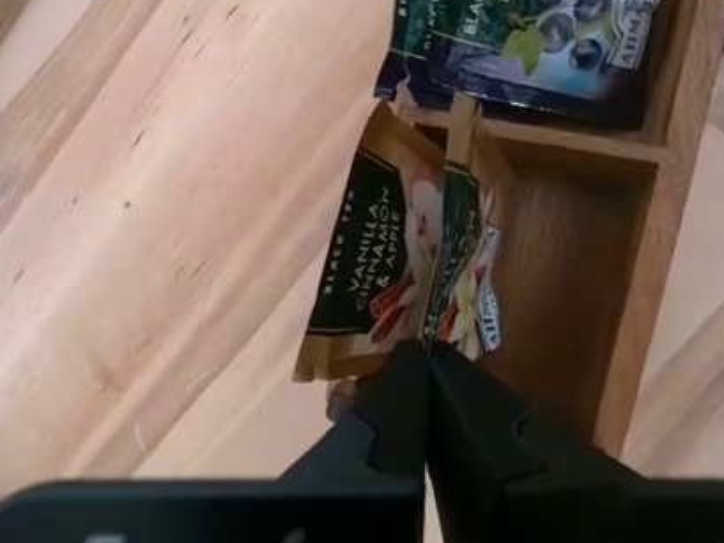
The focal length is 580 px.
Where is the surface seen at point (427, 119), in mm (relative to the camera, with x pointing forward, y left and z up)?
(147, -17, 39)

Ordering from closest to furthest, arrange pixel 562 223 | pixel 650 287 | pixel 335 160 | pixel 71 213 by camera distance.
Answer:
1. pixel 650 287
2. pixel 562 223
3. pixel 335 160
4. pixel 71 213

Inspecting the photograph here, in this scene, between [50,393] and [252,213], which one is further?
[50,393]

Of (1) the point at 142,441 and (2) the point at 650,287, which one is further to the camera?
(1) the point at 142,441

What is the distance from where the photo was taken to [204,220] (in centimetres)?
22.0

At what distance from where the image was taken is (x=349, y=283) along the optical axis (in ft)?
0.419

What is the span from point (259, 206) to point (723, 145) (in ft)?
0.520

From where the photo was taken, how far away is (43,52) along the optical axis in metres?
0.236

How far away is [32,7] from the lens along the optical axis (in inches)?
9.32

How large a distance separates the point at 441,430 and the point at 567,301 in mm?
114

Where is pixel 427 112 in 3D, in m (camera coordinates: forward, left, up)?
(0.149, -0.017, 0.042)

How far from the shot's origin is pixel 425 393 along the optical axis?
8.2cm

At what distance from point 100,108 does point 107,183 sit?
0.030 meters

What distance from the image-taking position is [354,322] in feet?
0.429

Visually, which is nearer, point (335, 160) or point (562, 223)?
point (562, 223)

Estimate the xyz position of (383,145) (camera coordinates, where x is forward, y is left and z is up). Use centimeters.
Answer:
(13.0, -0.5, 2.9)

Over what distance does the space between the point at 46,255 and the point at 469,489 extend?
222 millimetres

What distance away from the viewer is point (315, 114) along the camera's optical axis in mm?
210

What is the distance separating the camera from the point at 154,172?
225mm

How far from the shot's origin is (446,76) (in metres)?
0.153

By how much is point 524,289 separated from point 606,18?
8.2 centimetres

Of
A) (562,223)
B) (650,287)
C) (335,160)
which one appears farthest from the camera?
(335,160)

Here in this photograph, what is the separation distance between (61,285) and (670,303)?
0.229 m
